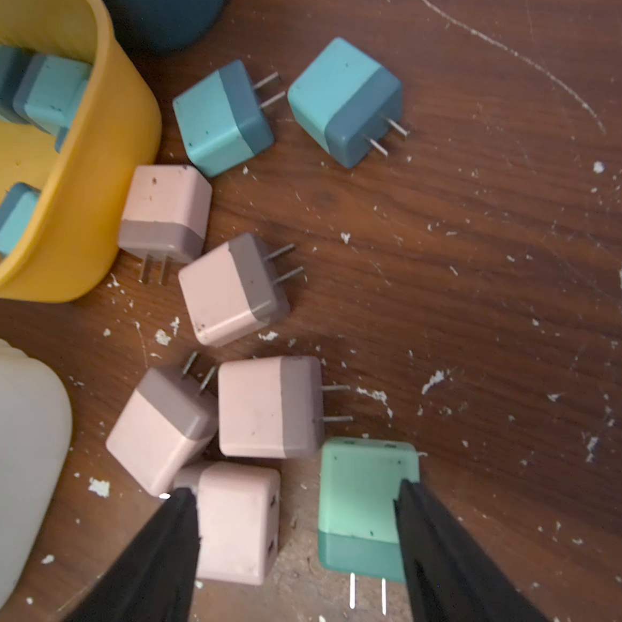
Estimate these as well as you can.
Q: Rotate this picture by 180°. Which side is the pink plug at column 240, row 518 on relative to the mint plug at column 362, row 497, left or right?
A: Right.
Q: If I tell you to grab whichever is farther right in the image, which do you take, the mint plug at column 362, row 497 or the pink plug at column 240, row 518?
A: The mint plug.
